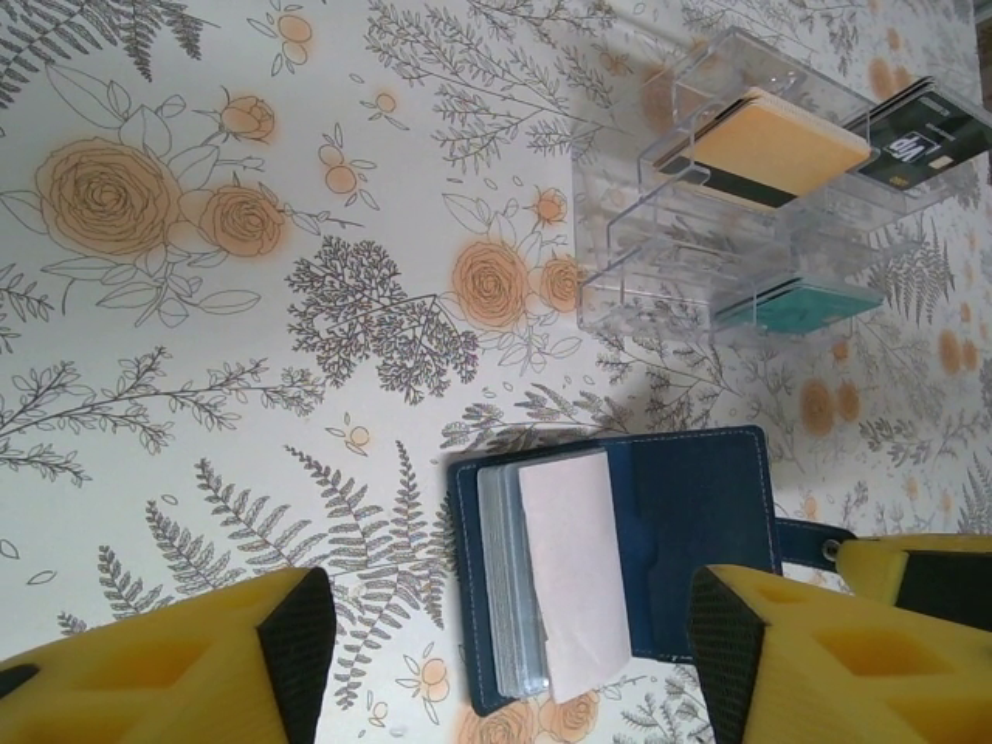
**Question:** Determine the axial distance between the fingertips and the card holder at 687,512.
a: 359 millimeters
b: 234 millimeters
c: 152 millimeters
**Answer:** c

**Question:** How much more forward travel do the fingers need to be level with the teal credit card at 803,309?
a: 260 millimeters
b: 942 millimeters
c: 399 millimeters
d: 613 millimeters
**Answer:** a

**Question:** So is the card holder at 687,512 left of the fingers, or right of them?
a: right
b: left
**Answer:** a

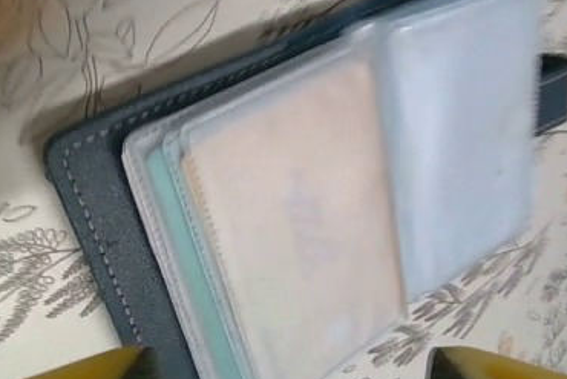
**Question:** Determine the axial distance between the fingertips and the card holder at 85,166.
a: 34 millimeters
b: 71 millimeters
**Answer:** a

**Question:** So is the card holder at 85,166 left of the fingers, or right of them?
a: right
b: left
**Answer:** b

